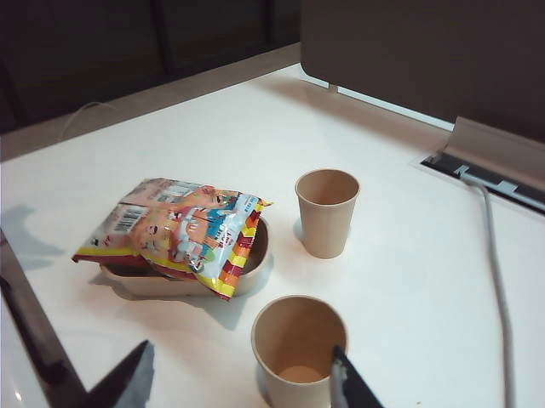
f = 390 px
Of the point at (70, 81) and the point at (240, 259), the one nearer the lens is the point at (240, 259).
The point at (227, 235) has a depth from the camera of 37.6 cm.
From where the picture was taken, the point at (136, 57) is about 296.5 cm away.
The distance from the point at (170, 121) to the point at (239, 188) is 28.6 cm.
The distance separating the point at (240, 259) and the point at (136, 57) is roughly 302.3 cm.
Out of the point at (20, 151) and the point at (170, 121), closest to the camera is the point at (170, 121).
The point at (239, 188) appears at a camera distance of 60.9 cm.
